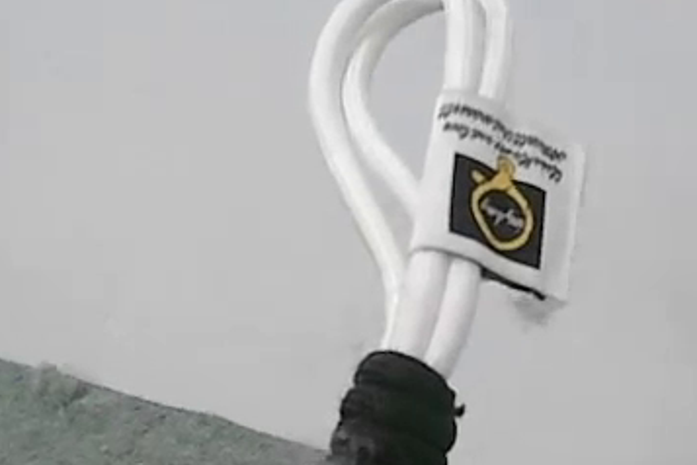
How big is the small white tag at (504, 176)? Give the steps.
Physical span: about 2.4 cm
Edges: (487, 277), (515, 119)
Span in the image = sqrt((515 - 487)^2 + (277 - 119)^2) = 160 px
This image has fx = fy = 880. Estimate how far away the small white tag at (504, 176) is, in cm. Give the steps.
Distance from the camera = focal length * physical span / span in the image = 880 * 2.4 / 160 = 13.2 cm
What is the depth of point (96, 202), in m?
0.445
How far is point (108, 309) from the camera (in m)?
0.480
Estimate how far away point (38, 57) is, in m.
0.411
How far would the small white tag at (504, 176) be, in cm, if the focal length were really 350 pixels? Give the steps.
Distance from the camera = focal length * physical span / span in the image = 350 * 2.4 / 160 = 5.2 cm
